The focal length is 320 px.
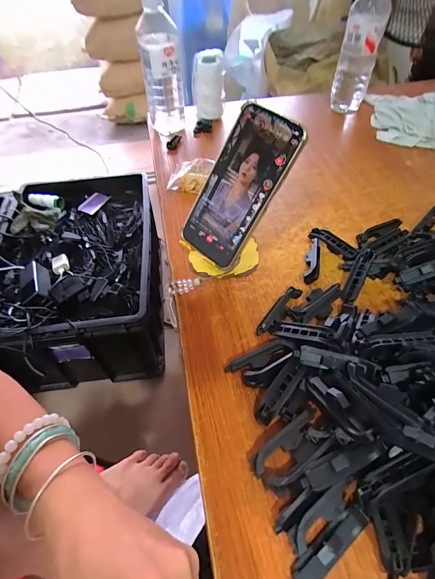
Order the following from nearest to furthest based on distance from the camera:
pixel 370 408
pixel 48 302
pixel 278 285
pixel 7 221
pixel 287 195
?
pixel 370 408, pixel 278 285, pixel 287 195, pixel 48 302, pixel 7 221

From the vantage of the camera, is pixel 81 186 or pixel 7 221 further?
pixel 81 186

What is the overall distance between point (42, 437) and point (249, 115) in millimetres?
349

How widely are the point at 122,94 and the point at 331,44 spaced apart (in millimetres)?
1301

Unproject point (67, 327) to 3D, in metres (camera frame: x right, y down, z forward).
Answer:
(-0.329, 0.082, 0.704)

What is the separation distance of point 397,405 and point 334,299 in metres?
0.146

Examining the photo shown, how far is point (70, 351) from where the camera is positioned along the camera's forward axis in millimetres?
797

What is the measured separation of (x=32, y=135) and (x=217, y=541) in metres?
2.271

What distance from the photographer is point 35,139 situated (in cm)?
187.5

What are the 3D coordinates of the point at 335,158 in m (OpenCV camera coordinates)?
(0.221, -0.246, 0.604)

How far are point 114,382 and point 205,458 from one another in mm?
716

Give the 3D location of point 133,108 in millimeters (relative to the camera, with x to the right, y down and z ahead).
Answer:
(-465, -998, 1750)

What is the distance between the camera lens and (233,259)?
14.30 inches

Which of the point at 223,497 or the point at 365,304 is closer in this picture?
the point at 223,497

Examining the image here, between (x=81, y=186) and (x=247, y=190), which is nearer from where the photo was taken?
(x=247, y=190)

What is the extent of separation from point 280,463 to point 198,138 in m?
0.592

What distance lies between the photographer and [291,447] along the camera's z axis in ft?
0.896

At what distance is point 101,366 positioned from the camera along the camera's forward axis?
0.922 m

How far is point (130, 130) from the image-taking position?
6.083ft

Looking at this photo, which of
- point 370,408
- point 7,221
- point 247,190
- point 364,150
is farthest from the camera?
point 7,221

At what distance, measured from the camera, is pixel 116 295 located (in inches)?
31.43

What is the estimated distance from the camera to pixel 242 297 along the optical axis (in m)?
0.384

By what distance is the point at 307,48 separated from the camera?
101.6 centimetres
